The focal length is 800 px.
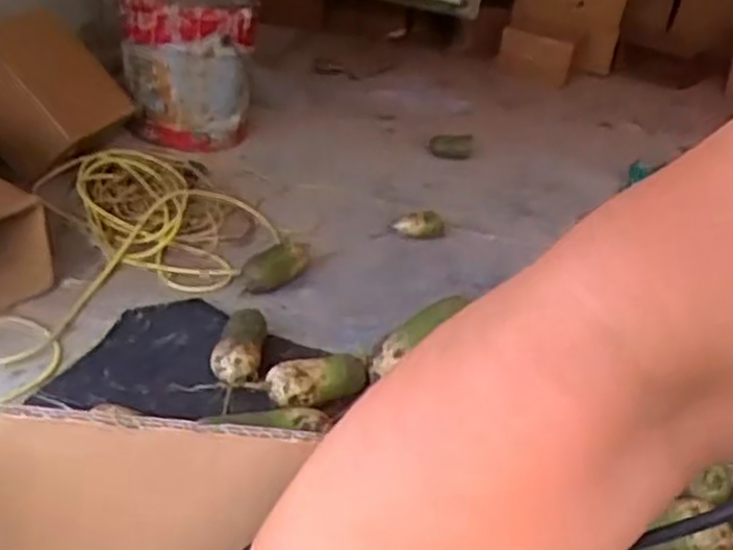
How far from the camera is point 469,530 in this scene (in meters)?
0.213

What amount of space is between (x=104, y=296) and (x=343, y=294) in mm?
356

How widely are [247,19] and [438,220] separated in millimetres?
479

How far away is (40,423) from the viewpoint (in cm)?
27.9

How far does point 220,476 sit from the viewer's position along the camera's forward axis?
29.5 cm

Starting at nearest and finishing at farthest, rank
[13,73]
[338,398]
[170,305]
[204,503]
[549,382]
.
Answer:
1. [549,382]
2. [204,503]
3. [338,398]
4. [170,305]
5. [13,73]

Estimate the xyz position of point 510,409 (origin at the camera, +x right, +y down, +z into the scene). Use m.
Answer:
(0.038, 0.036, 0.209)

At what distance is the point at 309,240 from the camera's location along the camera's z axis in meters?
1.430

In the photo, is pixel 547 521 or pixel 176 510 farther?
pixel 176 510

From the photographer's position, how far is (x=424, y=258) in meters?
1.377

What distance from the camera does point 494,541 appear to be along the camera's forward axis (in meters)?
0.213

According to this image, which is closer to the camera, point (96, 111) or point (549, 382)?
point (549, 382)

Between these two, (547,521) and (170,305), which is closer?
(547,521)

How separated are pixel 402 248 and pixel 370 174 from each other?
269 millimetres

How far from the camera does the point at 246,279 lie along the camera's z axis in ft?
4.083

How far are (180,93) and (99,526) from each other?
1361 mm

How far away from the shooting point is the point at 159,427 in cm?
28.3

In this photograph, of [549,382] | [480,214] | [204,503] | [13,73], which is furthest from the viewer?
[480,214]

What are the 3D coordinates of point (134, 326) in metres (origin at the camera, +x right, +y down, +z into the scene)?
(-0.328, 0.075, 1.181)

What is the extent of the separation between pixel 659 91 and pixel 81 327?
1532 mm

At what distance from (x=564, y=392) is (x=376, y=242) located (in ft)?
4.051

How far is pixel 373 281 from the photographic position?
1322 millimetres

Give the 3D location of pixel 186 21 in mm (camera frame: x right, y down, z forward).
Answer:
(-315, -447, 1499)
